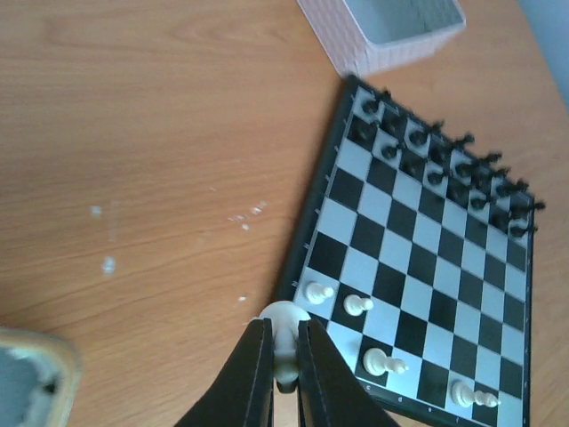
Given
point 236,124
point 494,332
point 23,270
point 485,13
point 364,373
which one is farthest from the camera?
point 485,13

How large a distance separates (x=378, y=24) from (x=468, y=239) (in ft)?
0.864

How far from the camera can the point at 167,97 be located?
27.5 centimetres

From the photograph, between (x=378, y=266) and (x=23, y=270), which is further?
(x=378, y=266)

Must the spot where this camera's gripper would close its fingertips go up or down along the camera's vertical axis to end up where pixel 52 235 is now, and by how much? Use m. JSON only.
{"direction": "up", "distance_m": 0.022}

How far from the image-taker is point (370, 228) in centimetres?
30.3

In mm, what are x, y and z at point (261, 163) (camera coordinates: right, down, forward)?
(-17, -43, 294)

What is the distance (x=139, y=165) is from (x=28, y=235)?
8.2 cm

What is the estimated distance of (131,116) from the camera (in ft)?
0.851

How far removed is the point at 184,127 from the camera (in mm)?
275

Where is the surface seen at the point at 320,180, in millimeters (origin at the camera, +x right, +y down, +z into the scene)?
(33, -29, 296)

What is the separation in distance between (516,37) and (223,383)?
0.678 metres

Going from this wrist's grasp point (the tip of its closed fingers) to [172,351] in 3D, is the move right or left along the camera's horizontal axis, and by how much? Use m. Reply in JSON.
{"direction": "left", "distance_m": 0.074}

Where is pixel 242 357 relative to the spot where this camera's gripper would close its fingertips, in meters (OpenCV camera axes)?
(-0.009, -0.006, -0.024)

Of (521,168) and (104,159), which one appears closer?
(104,159)

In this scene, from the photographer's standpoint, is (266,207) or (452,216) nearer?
(266,207)

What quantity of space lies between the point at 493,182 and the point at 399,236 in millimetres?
165

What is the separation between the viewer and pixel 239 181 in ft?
0.925

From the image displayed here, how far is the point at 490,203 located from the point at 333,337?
0.808 ft

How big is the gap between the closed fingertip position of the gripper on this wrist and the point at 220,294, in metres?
0.166

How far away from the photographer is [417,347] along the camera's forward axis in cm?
29.0

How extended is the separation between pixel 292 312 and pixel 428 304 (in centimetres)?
24.3

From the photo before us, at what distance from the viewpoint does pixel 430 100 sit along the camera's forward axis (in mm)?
409

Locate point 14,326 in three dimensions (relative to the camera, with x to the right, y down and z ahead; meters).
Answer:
(-0.155, 0.065, 0.200)

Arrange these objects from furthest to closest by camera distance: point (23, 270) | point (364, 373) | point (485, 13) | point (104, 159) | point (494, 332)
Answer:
1. point (485, 13)
2. point (494, 332)
3. point (364, 373)
4. point (104, 159)
5. point (23, 270)

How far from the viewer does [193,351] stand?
0.235 m

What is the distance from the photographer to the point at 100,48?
263 millimetres
